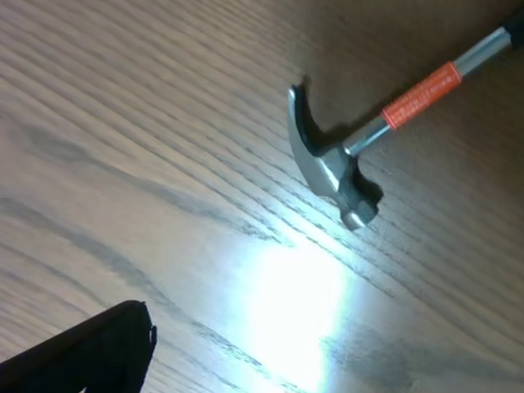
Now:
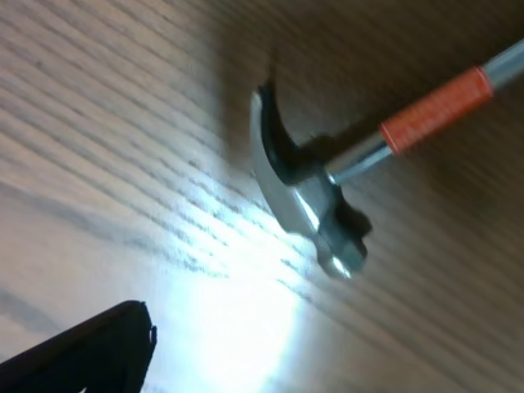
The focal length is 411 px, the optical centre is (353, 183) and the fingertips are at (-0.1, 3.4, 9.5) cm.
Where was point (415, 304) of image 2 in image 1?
[422, 259]
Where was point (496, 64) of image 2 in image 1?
[463, 58]
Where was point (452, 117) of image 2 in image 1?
[432, 98]
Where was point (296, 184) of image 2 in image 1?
[322, 155]
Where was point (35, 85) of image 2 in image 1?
[145, 99]
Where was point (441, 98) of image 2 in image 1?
[424, 86]
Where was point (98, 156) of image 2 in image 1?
[184, 148]
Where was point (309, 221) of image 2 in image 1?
[331, 182]
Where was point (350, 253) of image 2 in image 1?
[364, 208]
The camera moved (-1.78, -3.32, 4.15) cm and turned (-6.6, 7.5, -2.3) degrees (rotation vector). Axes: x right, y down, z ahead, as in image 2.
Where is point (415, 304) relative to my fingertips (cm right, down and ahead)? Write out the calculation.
Same point in image 1: (422, 259)
Lens distortion: small
Corrected for the turn = (422, 259) rotated by (6.6, -7.5, 2.3) degrees = (365, 212)
Shift in y = 212 - 304 = -92 px
Pixels from centre = 212 - 183 = 29 px
Depth = (focal length * move down - pixels from centre * move ahead) / shift = (411 * (-3.32) - 29 * 4.15) / (-92) = (-1364.52 - 120.35) / (-92) = -1484.87 / (-92) = 16.1 cm
Right of the camera = (x - centre x) * depth / focal length = (415 - 353) * 16.1 / 411 = 2.4 cm
Down from the camera = (y - centre y) * depth / focal length = (304 - 183) * 16.1 / 411 = 4.7 cm
Offset = (right, down, depth) - fingertips = (2.4, 4.7, 16.1) - (-0.1, 3.4, 9.5) = (2.5, 1.3, 6.6) cm
Between the fingers? no
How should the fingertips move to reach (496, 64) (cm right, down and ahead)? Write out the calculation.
Same point in image 1: (463, 58)
Lens distortion: small
Corrected for the turn = (463, 58) rotated by (6.6, -7.5, 2.3) degrees = (416, 12)
Shift in x = 416 - 496 = -80 px
Pixels from centre = 416 - 353 = 63 px
Depth = (focal length * move right - pixels from centre * move ahead) / shift = (411 * (-1.78) - 63 * 4.15) / (-80) = (-731.58 - 261.45) / (-80) = -993.03 / (-80) = 12.4 cm
Right of the camera = (x - centre x) * depth / focal length = (496 - 353) * 12.4 / 411 = 4.3 cm
Down from the camera = (y - centre y) * depth / focal length = (64 - 183) * 12.4 / 411 = -3.6 cm
Offset = (right, down, depth) - fingertips = (4.3, -3.6, 12.4) - (-0.1, 3.4, 9.5) = (4.4, -7.0, 2.9) cm
Between the fingers? no
